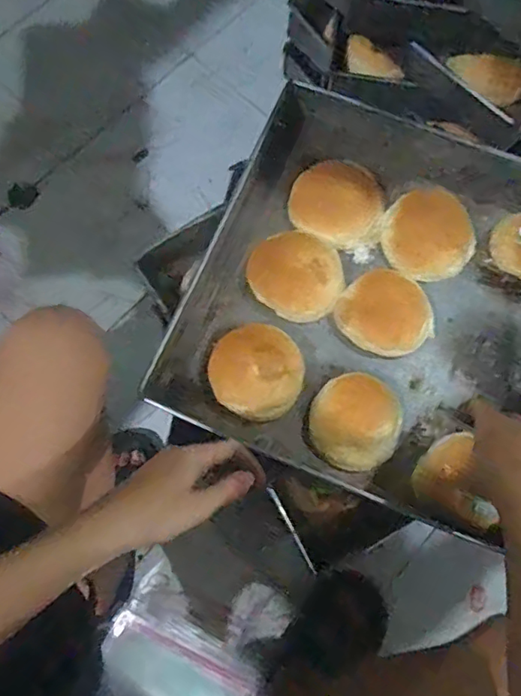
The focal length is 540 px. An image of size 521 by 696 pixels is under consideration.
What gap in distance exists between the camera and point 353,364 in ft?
1.968

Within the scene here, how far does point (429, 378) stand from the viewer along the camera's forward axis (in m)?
0.584

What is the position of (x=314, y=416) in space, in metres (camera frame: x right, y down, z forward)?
(0.055, 0.070, 0.556)

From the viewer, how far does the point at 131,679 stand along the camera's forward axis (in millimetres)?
448

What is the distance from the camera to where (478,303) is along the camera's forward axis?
0.607 meters

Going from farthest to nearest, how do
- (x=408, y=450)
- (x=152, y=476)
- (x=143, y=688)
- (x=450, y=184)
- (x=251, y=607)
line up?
(x=251, y=607) > (x=450, y=184) > (x=408, y=450) > (x=143, y=688) > (x=152, y=476)

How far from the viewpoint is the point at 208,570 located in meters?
0.800

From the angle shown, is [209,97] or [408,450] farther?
[209,97]

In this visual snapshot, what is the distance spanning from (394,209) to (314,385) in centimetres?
22.6

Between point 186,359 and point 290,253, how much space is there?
0.529 ft

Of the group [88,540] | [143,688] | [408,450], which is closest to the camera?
[88,540]

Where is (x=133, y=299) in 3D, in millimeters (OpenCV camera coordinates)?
(-214, -82, 908)

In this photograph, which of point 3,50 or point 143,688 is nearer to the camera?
point 143,688

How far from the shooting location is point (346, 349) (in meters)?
0.604

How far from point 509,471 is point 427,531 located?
1.614 ft

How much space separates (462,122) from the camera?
2.142ft

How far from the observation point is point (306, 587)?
2.524ft

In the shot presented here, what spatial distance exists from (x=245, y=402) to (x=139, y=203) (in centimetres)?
53.3

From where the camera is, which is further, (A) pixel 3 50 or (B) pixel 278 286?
(A) pixel 3 50

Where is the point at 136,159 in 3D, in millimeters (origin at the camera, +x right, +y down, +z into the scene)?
(-221, -334, 958)

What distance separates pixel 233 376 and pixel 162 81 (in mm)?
692

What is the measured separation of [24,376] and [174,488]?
158mm

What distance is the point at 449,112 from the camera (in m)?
0.659
